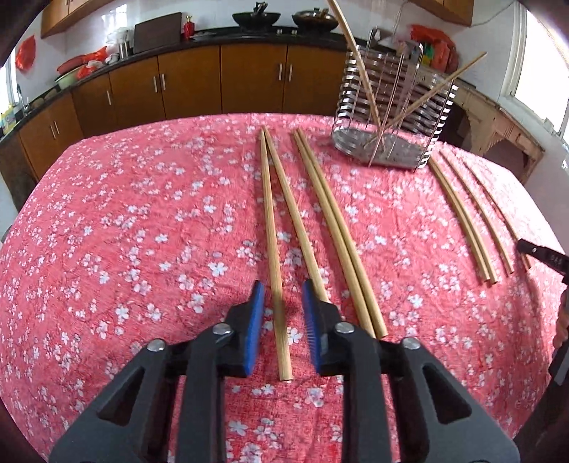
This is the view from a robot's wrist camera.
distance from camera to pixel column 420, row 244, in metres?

Roughly 0.169 m.

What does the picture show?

A gripper with two fingers reaches over a table with a red and white floral cloth, where wooden sticks are laid out near a metal basket holding more sticks, in a kitchen.

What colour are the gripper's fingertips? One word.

Blue

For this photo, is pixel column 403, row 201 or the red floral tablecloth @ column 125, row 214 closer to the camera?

The red floral tablecloth @ column 125, row 214, it seems.

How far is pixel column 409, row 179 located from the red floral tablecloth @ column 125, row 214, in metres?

Roughly 0.314 m.

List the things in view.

Wooden sticks, metal basket, patterned tablecloth, cabinets, pans, gripper fingers

